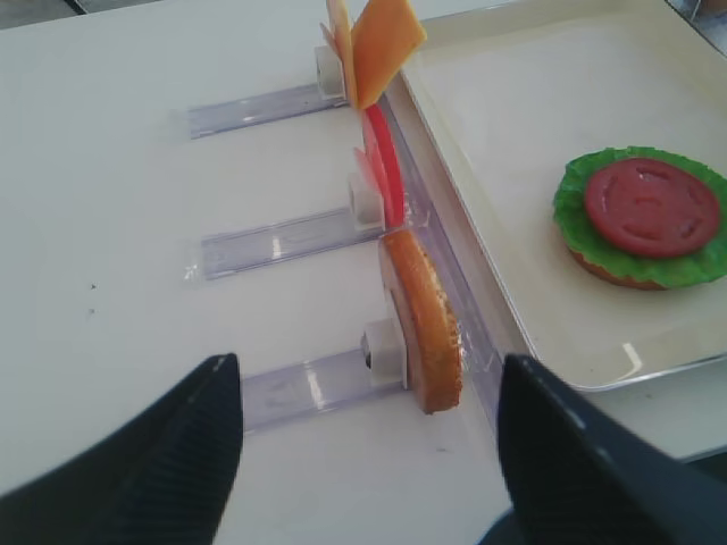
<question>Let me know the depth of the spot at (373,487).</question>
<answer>11.9 inches from the camera.</answer>
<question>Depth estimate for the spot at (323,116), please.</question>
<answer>About 19.1 inches from the camera.</answer>
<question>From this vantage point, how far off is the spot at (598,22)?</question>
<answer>Estimated at 19.9 inches.</answer>
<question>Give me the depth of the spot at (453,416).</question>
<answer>Somewhere near 12.6 inches.</answer>
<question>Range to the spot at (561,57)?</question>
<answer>It's about 19.1 inches away.</answer>
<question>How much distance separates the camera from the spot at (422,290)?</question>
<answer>That's 10.0 inches.</answer>
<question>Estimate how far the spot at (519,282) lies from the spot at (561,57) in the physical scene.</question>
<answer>Straight line: 9.3 inches.</answer>
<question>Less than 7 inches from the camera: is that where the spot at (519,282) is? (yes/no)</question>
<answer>no</answer>
